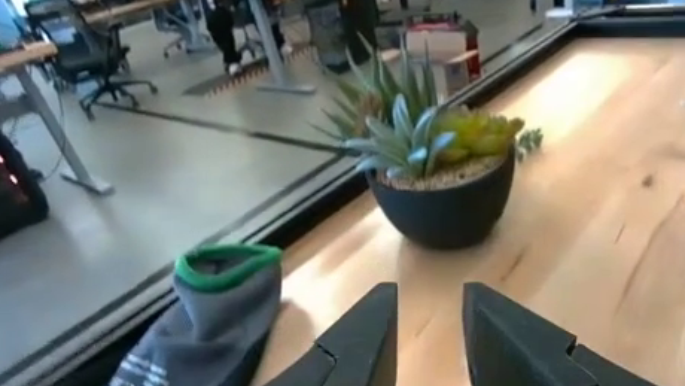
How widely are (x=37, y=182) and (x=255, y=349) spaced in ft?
10.213

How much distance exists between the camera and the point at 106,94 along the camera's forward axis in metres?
4.841

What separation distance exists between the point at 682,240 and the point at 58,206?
3.235 metres

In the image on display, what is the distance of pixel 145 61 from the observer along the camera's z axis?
18.715 feet

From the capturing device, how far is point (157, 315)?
0.312m

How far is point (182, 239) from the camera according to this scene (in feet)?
7.321

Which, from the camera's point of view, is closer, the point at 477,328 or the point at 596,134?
the point at 477,328

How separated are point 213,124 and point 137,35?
11.573 ft

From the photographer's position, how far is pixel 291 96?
3743 mm

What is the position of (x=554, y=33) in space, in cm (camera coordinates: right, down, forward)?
(29.8, -22.3, 65.9)

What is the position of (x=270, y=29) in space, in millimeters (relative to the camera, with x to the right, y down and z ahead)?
(-519, -1202, 3690)

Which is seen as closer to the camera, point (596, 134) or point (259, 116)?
point (596, 134)

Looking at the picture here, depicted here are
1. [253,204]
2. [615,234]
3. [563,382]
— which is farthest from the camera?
[253,204]

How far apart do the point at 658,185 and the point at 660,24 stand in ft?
1.285

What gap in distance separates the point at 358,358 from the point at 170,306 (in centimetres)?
27.3

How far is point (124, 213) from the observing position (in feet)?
8.630

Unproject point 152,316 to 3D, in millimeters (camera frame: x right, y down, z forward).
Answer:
(-118, 78, 310)

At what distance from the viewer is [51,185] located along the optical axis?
3300 mm

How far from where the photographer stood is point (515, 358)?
0.074m

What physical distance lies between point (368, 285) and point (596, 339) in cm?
14.3

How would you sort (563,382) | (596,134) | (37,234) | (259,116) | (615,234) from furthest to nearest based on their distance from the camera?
1. (259,116)
2. (37,234)
3. (596,134)
4. (615,234)
5. (563,382)

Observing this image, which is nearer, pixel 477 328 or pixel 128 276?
pixel 477 328

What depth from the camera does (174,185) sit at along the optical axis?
9.127ft
